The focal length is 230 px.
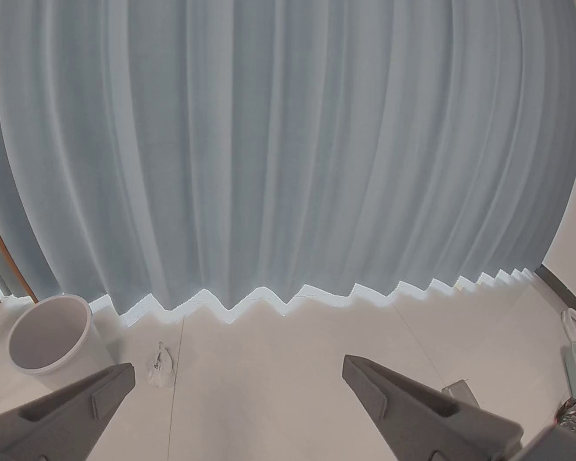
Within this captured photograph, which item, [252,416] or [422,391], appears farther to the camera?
[252,416]

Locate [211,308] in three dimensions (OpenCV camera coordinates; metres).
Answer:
(-0.262, 0.273, 0.729)

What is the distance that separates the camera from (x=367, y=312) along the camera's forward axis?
81.0 centimetres

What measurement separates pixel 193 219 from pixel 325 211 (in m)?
0.372

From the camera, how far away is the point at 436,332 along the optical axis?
0.753 m

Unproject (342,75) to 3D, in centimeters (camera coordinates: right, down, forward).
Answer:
(13.2, -34.4, 46.2)

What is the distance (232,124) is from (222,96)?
0.064 metres

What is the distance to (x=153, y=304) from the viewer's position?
2.277 feet

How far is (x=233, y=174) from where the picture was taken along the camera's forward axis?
0.504m

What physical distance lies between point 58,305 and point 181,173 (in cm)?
47.1

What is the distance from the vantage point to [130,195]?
50.1cm

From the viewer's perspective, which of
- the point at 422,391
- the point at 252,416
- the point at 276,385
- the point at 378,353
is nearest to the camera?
the point at 422,391

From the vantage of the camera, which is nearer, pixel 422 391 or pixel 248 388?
pixel 422 391

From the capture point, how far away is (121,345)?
0.524m

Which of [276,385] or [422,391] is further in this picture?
[276,385]

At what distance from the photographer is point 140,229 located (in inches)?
21.11

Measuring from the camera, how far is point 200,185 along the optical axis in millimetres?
534

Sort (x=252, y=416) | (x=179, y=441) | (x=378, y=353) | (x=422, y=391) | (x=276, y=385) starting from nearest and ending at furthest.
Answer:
(x=422, y=391), (x=179, y=441), (x=252, y=416), (x=276, y=385), (x=378, y=353)

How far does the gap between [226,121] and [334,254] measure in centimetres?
51.8

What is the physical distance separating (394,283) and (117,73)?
1.052m

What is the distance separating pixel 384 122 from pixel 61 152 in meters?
0.763

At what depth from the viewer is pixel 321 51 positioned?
42.3cm

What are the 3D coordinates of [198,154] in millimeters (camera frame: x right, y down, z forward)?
(-207, -185, 501)
